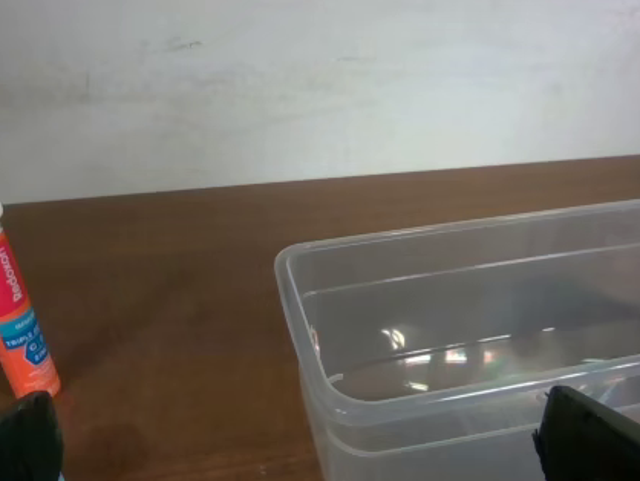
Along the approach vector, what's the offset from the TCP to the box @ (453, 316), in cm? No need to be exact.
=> Roughly 22 centimetres
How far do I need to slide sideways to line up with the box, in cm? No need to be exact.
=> Right 10 centimetres
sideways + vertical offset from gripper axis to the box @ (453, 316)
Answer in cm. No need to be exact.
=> Right 10 centimetres / down 13 centimetres
